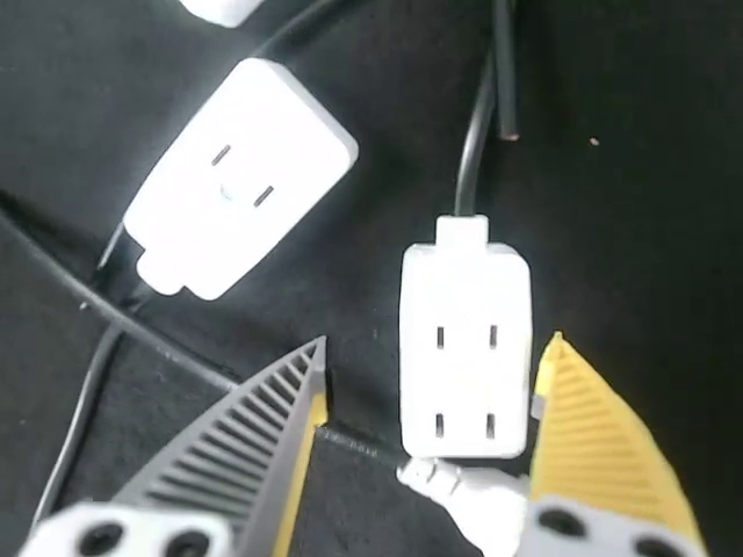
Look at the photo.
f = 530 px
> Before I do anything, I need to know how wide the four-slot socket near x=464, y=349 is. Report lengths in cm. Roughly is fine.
A gripper closing on the four-slot socket near x=464, y=349 needs an opening of about 3 cm.
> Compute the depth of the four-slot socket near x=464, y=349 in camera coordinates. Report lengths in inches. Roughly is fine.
From where the picture was taken, the four-slot socket near x=464, y=349 is about 5 in away.
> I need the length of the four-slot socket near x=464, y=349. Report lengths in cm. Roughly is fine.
Tip to tip, the four-slot socket near x=464, y=349 measures about 5 cm.
